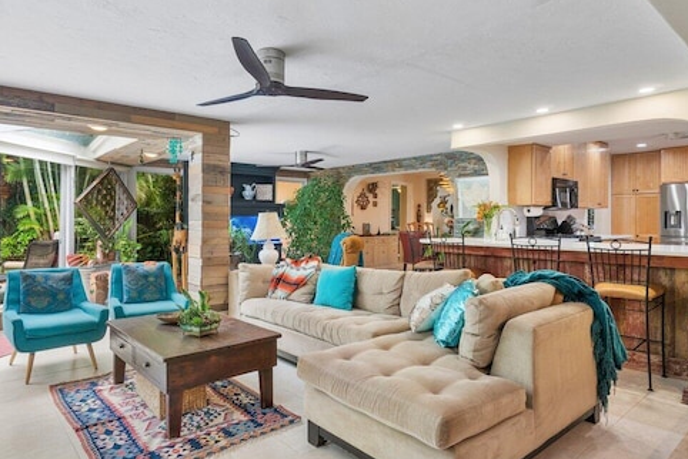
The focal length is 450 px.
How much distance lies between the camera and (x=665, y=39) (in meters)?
2.98

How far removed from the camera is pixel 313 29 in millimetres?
2666

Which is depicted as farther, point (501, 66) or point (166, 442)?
point (501, 66)

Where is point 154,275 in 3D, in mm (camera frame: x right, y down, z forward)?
(-1881, 461, 4359)

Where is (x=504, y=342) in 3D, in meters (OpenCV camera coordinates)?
(0.82, 0.58, 2.41)

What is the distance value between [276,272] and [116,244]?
10.9 ft

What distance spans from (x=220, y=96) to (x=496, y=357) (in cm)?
317

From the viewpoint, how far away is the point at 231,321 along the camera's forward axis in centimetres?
343

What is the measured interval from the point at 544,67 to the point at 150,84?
3.10 m

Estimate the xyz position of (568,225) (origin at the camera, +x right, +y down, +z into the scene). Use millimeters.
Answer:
(3421, -54, 7254)

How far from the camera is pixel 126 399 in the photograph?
10.1 feet

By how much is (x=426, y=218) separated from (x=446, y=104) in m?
7.89

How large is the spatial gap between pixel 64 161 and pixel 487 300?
5.87m

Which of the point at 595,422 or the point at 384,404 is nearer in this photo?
the point at 384,404

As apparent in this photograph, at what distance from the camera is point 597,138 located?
5.67m

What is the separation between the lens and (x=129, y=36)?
268 centimetres

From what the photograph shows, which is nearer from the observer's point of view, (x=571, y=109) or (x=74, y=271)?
(x=74, y=271)

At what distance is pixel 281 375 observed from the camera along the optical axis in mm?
3671

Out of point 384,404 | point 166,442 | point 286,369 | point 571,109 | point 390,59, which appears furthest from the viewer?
point 571,109

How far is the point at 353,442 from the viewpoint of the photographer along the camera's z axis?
231 cm

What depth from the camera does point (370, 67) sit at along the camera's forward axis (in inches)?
134

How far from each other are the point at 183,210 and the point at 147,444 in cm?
490

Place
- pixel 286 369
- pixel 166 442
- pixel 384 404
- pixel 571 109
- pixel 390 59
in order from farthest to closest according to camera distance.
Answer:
pixel 571 109
pixel 286 369
pixel 390 59
pixel 166 442
pixel 384 404
